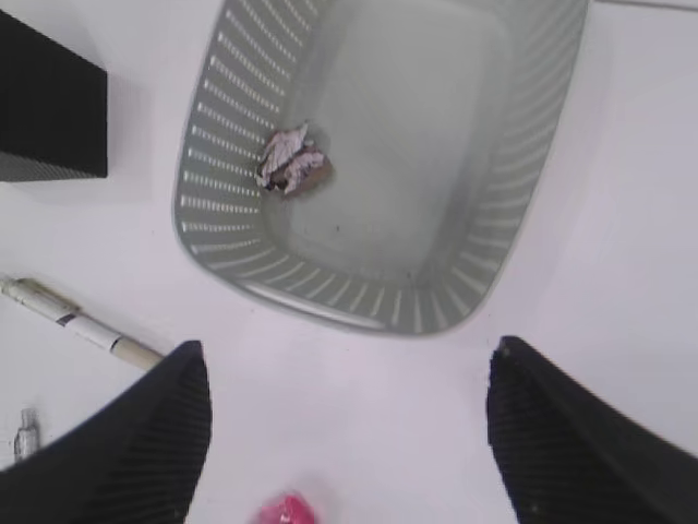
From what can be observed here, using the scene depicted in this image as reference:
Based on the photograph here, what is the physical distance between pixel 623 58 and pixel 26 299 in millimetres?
386

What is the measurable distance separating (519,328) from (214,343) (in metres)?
0.18

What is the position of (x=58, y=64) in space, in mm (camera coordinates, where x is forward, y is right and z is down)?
(299, -162, -97)

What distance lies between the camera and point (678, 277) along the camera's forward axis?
297 mm

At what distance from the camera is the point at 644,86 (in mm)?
304

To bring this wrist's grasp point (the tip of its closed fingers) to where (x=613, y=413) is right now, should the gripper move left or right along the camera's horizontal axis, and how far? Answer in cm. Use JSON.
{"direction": "right", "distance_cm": 4.3}

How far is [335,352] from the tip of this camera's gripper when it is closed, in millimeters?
205

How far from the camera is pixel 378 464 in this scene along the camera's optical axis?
0.32 meters

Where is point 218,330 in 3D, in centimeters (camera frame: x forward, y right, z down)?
(33.1, -8.2, 5.5)

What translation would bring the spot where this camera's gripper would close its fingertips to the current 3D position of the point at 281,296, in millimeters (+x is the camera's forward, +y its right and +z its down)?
(120, -30, 0)

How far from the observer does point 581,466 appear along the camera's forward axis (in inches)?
3.02

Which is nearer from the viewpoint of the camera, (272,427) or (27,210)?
(272,427)

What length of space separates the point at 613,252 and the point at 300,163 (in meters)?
0.18

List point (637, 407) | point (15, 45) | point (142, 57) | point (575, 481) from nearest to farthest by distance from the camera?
point (575, 481)
point (15, 45)
point (637, 407)
point (142, 57)

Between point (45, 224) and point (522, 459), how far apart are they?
34.3 centimetres

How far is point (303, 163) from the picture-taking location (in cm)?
31.1

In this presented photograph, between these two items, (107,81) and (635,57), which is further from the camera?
(107,81)

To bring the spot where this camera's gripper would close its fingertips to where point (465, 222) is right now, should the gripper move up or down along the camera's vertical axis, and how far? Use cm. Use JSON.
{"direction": "up", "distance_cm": 3.6}

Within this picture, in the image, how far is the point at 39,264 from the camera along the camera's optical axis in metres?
0.35

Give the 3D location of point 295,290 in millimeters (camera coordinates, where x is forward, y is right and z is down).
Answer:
(254, -27, 24)

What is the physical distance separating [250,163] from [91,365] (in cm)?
16.6

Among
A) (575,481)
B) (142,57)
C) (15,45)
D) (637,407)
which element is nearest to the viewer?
(575,481)

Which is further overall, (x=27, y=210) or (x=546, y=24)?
(x=27, y=210)

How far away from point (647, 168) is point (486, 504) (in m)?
0.21

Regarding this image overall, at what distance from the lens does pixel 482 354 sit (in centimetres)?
31.0

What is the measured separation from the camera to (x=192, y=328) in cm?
33.3

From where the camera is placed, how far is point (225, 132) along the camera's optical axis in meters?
0.28
